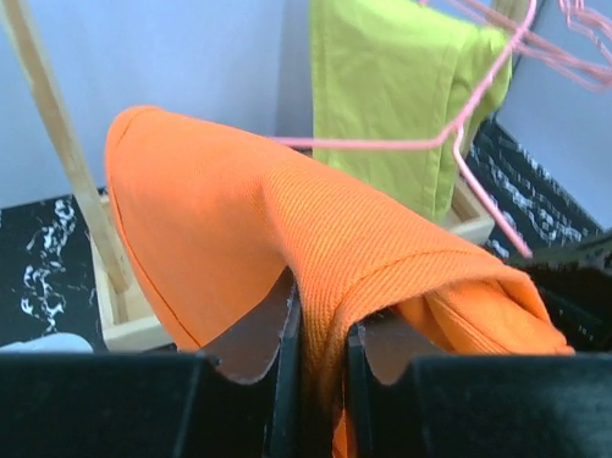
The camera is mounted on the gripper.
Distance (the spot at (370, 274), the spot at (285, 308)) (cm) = 2.1
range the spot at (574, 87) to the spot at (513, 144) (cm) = 15.5
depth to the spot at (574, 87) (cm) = 81.6
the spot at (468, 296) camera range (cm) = 10.9
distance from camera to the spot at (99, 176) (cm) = 77.8
